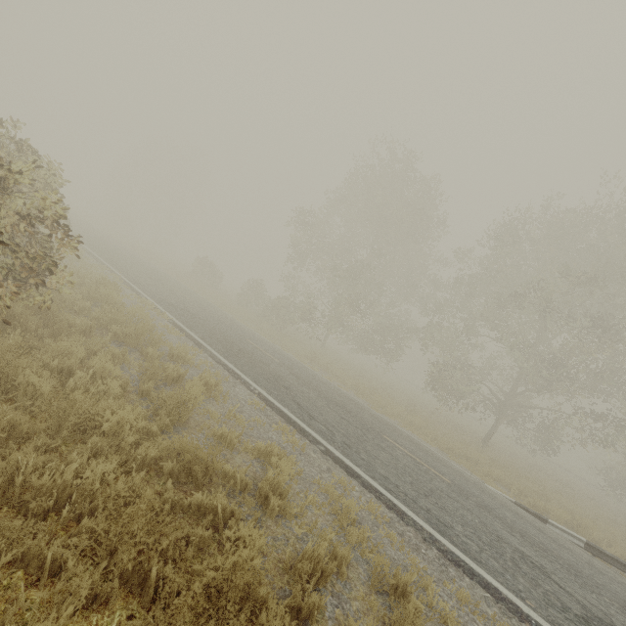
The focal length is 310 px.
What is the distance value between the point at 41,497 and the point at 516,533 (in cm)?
970

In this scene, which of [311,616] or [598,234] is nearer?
[311,616]

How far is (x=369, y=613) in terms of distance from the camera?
140 inches

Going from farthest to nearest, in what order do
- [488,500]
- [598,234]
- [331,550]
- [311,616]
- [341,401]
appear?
1. [598,234]
2. [341,401]
3. [488,500]
4. [331,550]
5. [311,616]

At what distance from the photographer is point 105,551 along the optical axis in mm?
2750

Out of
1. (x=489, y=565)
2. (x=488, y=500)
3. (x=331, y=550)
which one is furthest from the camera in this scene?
(x=488, y=500)

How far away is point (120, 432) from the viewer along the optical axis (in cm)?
415

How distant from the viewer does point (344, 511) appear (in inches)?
195

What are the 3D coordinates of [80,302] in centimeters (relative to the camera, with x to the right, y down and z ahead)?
(-583, -26, 786)

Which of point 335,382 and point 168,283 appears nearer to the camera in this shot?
point 335,382

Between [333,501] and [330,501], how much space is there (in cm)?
23

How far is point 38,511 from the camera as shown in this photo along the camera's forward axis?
282 centimetres

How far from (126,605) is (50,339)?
201 inches

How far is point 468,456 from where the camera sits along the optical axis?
15383 mm

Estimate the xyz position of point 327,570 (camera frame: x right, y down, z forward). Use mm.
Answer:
(160, 2911, 3535)

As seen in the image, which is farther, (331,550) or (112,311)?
(112,311)

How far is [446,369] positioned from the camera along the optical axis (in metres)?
21.8

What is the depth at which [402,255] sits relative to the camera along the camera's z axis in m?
28.1

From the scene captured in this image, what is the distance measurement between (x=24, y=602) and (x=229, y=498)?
7.25 ft

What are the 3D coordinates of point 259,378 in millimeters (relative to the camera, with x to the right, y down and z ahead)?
(-1657, 2021, 9727)

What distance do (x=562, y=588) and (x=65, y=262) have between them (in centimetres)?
1711

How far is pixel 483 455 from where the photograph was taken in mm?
16766
